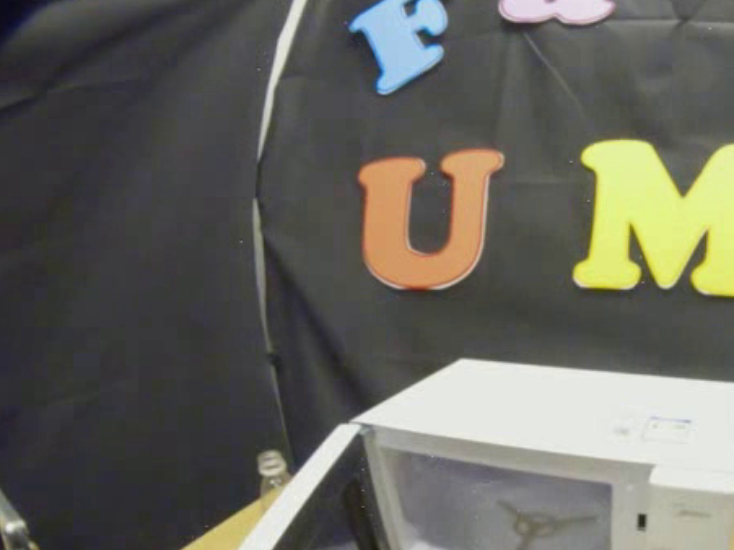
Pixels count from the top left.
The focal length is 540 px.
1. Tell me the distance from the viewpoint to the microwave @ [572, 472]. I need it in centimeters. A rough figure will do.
About 41 cm.
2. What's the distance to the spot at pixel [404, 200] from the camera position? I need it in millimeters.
About 1068 mm.
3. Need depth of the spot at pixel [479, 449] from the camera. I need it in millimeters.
About 472 mm.
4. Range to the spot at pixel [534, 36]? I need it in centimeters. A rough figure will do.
About 94 cm.
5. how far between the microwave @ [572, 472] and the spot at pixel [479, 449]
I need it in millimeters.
About 98 mm.
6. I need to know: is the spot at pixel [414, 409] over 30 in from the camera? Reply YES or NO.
NO.
